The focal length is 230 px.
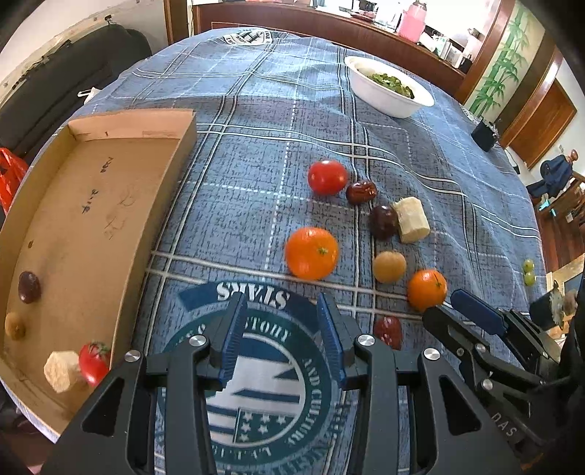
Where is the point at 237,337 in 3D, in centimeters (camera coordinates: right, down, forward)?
(-1.9, 4.2, 9.0)

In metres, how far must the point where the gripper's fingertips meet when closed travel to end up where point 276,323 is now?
0.026

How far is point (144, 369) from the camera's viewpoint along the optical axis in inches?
2.39

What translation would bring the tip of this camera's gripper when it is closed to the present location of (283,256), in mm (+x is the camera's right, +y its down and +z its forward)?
(2, -22, 35)

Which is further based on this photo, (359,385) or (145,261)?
(145,261)

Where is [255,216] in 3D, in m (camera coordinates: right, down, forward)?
(-0.020, -0.018, 0.176)

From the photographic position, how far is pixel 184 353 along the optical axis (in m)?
0.068

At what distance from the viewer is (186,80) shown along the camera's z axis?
27.0 cm

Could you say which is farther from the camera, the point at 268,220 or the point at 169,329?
the point at 268,220

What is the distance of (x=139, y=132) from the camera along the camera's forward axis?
0.195 meters

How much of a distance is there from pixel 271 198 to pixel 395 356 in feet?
0.490

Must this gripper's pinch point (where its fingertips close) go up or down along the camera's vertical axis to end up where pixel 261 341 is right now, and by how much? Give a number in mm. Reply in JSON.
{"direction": "down", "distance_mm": 32}

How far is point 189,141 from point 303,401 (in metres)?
0.233

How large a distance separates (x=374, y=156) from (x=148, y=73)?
0.400 m

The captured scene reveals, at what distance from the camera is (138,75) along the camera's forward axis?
259 millimetres

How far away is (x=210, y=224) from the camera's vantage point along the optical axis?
16.9cm

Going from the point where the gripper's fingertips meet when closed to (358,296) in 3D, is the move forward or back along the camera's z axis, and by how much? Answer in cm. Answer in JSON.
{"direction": "forward", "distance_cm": 2.8}

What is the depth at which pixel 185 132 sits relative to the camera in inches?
6.44

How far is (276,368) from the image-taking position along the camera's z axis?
131 mm

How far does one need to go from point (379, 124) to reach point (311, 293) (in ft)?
0.788

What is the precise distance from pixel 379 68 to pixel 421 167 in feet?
0.688

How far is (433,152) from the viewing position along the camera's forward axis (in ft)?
0.846

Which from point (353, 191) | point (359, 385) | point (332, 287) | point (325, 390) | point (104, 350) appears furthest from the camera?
point (353, 191)

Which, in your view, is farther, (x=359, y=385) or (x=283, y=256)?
(x=283, y=256)

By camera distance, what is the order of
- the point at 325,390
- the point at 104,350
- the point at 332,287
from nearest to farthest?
the point at 104,350, the point at 325,390, the point at 332,287

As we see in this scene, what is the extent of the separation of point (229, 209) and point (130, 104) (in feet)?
0.852

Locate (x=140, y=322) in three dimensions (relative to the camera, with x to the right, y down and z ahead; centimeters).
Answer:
(-10.1, 5.9, 13.0)
